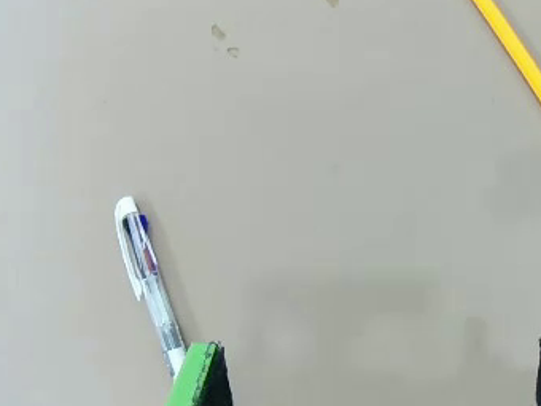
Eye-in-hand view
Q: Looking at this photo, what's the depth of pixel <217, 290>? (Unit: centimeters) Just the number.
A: 26.5
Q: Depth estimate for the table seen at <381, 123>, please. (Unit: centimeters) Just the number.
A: 25.0
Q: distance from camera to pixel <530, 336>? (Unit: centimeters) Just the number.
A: 22.1
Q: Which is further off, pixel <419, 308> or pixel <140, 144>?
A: pixel <140, 144>
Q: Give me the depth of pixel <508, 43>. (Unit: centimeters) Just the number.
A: 23.3
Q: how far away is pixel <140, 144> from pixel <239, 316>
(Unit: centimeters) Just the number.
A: 9.8
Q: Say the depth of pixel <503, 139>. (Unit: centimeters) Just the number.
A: 23.3
